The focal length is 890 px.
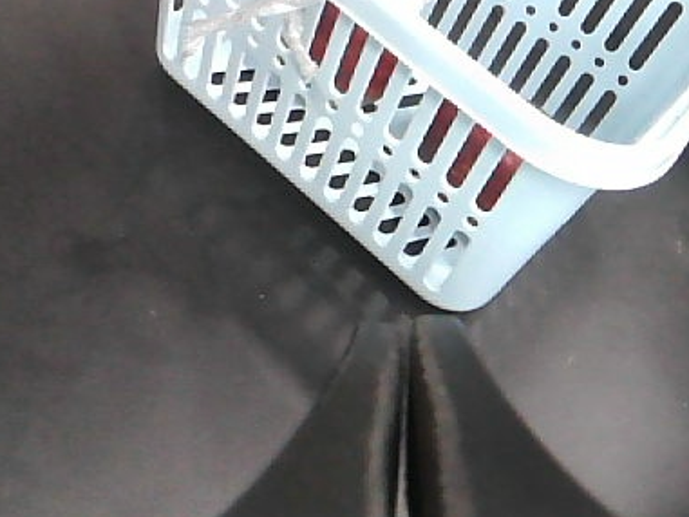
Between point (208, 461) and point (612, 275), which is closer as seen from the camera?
point (208, 461)

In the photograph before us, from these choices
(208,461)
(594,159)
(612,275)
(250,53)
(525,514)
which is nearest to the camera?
(525,514)

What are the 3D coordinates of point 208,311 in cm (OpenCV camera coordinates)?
(-6.0, 2.3, 41.2)

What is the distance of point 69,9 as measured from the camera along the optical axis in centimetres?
49.4

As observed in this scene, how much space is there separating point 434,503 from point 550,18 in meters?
0.447

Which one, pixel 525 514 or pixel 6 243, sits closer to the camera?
pixel 525 514

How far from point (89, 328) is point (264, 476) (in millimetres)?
323

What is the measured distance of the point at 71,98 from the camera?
0.458 m

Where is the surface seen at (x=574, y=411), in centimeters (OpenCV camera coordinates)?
(11.1, 7.4, 44.2)

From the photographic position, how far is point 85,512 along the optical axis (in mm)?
348

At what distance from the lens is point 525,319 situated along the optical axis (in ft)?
1.528

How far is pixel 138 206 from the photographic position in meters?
0.431

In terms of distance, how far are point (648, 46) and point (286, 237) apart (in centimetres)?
28.7

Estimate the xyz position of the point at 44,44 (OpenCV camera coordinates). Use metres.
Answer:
(-0.156, -0.112, 0.474)

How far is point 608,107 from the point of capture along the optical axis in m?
0.517

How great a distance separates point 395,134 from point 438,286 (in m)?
0.077

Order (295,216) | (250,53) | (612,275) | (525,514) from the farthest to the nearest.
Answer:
(612,275), (295,216), (250,53), (525,514)

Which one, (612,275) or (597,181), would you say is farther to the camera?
(612,275)

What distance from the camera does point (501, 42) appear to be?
20.09 inches

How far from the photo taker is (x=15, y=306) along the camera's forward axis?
387 millimetres

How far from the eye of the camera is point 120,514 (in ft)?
1.151

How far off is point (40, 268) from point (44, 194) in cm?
4.0
